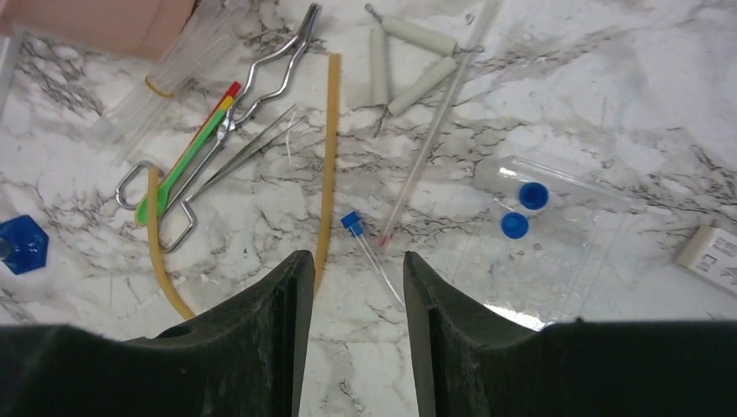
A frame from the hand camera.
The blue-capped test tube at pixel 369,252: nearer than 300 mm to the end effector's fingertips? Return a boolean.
True
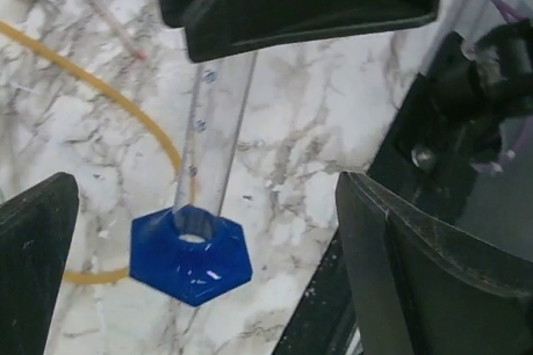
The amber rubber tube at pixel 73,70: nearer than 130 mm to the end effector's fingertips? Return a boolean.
False
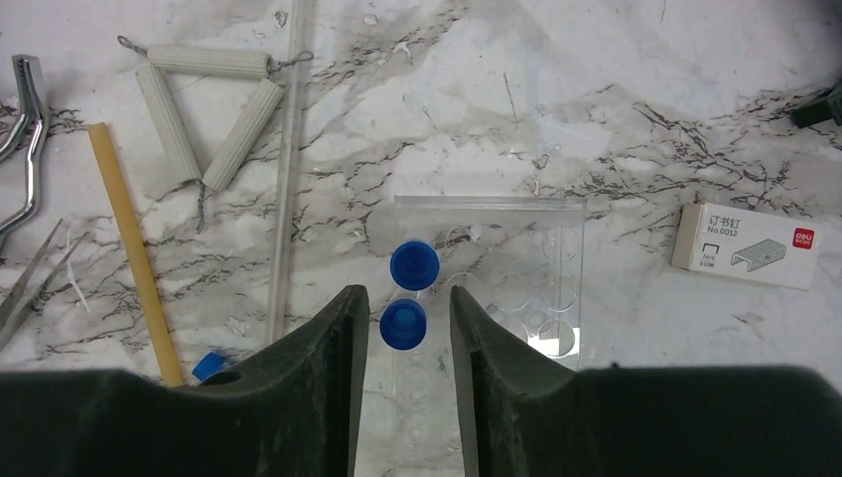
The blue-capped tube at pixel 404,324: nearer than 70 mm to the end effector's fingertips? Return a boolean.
True
